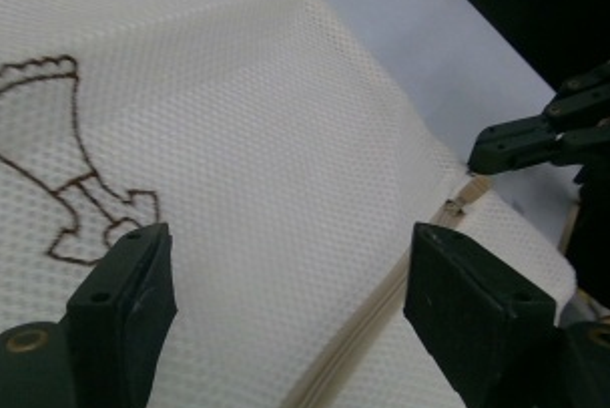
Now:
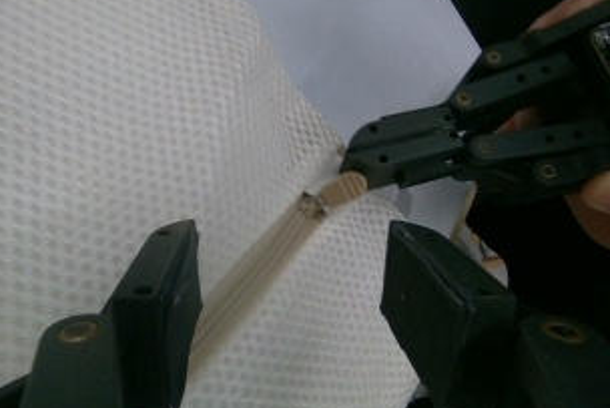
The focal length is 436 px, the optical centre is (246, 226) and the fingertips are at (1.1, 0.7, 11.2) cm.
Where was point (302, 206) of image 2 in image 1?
[448, 208]
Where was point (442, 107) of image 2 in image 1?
[540, 116]
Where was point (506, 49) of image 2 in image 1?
[582, 78]
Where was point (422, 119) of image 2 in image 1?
[526, 123]
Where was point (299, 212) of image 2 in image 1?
[446, 212]
